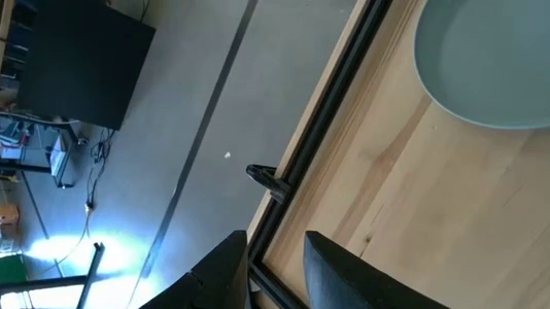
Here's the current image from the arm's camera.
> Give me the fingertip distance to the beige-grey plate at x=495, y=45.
12.9 inches.
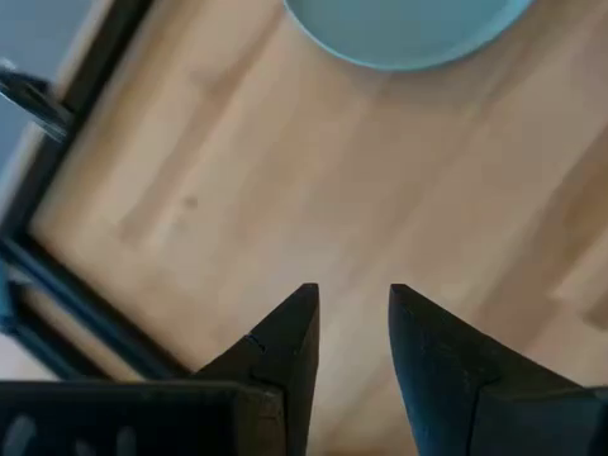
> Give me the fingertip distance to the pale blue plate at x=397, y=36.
9.3 inches.
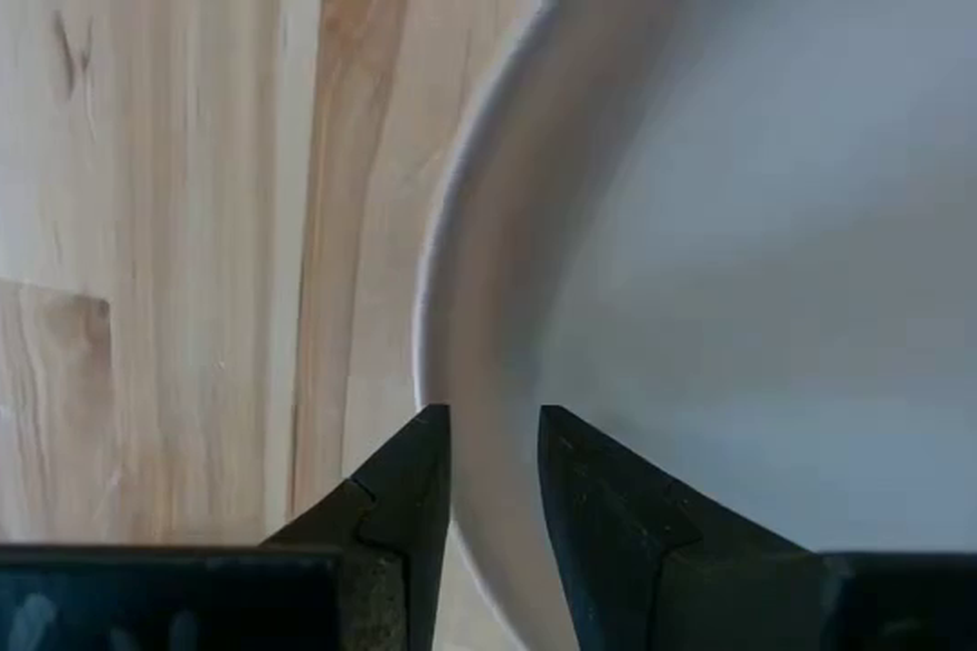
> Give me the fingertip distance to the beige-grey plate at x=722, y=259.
2.1 inches.
